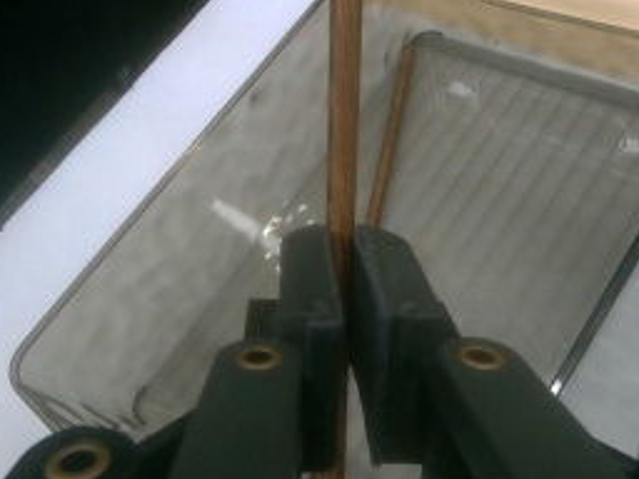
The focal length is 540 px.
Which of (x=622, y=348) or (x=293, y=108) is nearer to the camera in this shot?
(x=622, y=348)

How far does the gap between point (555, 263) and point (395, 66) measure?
0.137 metres

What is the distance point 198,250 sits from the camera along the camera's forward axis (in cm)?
24.4

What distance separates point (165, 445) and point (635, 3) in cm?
24.7

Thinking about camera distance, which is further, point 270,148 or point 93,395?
point 270,148

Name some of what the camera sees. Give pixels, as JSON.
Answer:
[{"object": "chopstick", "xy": [343, 83]}]

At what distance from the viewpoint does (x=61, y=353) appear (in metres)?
0.203

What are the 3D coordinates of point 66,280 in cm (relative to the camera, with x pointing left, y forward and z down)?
(14.2, 29.7, 2.3)

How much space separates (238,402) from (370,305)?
2.9 cm

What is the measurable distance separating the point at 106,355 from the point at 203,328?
0.049 m

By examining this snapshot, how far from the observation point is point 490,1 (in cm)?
26.6

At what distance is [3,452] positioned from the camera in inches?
10.21

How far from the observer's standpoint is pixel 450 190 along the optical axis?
0.843 feet

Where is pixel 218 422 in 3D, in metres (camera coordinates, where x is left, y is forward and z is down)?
(0.011, 0.057, 0.019)

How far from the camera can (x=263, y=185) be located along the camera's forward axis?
260 mm

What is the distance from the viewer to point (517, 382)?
6.6 centimetres

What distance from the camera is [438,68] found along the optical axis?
0.953 ft

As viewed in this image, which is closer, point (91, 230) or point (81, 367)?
point (81, 367)
